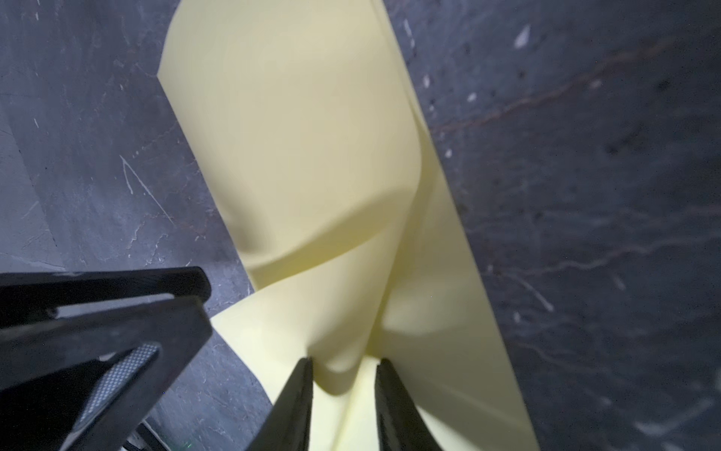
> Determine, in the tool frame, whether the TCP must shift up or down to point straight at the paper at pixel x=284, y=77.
up
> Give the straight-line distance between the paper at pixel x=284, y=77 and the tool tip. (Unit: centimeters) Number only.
9.9
